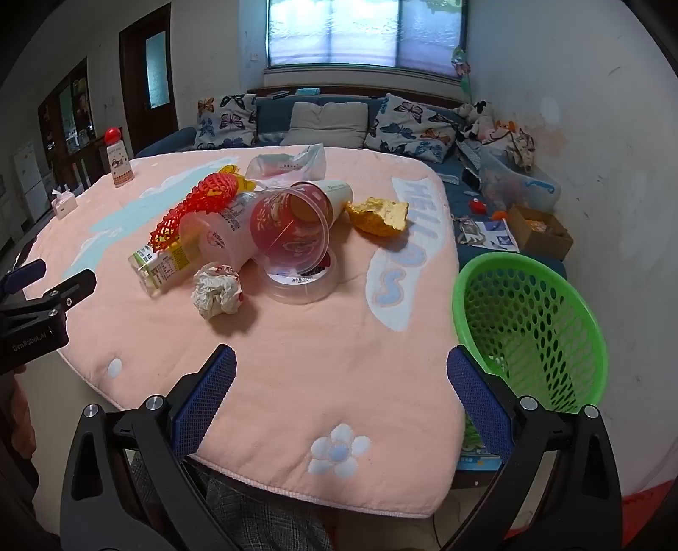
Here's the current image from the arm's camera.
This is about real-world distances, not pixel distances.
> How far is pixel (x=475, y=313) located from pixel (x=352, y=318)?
about 25.8 centimetres
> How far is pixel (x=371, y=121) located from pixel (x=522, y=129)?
about 107.5 centimetres
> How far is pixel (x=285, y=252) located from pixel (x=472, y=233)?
about 85.7 centimetres
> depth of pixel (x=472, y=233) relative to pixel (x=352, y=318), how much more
about 66.2 centimetres
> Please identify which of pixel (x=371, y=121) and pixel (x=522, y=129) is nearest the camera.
pixel (x=522, y=129)
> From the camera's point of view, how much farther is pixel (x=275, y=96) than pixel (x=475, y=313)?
about 134.8 centimetres
